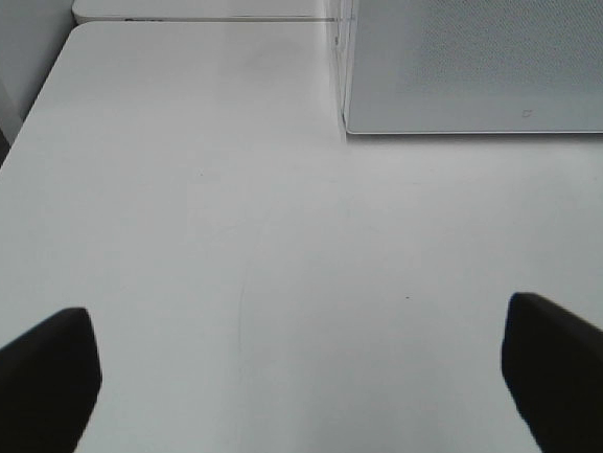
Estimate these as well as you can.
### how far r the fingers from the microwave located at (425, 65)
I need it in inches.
16.1

